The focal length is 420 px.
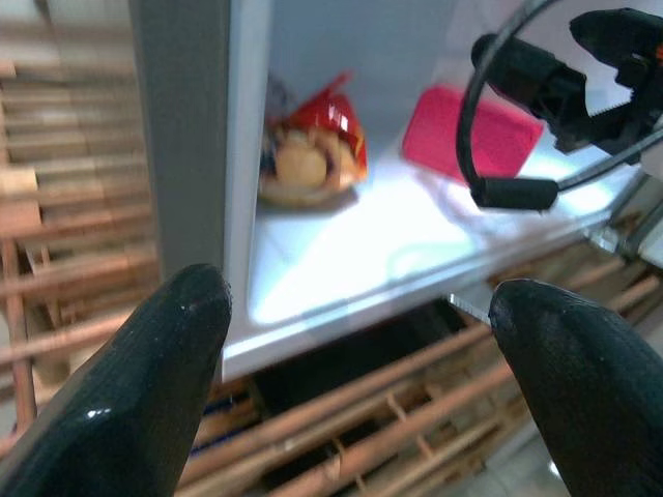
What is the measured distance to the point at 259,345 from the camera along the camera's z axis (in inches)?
8.10

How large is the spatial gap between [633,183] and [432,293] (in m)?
0.237

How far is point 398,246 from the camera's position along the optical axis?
27.4 cm

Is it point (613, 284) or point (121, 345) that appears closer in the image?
point (121, 345)

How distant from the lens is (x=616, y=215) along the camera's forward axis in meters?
0.385

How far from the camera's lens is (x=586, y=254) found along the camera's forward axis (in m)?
0.400

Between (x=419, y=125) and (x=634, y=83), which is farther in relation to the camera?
(x=419, y=125)

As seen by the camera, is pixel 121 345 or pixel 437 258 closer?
pixel 121 345

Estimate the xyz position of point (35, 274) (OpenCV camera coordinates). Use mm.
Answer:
(-171, 13, 236)

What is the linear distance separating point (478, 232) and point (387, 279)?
9.8 cm

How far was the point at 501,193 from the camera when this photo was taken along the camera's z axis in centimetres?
25.4

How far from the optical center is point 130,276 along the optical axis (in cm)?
25.4

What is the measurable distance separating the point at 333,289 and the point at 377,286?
2.8 cm

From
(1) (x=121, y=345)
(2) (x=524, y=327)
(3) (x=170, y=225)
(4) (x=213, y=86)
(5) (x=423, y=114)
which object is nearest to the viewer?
(1) (x=121, y=345)

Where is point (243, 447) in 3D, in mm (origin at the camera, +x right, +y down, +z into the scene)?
(-43, 92, 195)

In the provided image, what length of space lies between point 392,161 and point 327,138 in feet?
0.351

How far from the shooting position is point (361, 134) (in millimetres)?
262

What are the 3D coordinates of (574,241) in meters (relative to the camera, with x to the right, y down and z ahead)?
(0.220, -0.009, 0.381)

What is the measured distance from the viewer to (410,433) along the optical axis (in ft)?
0.729

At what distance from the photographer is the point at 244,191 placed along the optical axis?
0.141 meters

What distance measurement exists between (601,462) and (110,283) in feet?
0.841

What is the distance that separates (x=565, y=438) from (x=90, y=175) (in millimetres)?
345

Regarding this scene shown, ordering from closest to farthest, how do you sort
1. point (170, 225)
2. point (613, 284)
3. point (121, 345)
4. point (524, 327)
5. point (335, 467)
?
1. point (121, 345)
2. point (524, 327)
3. point (170, 225)
4. point (335, 467)
5. point (613, 284)
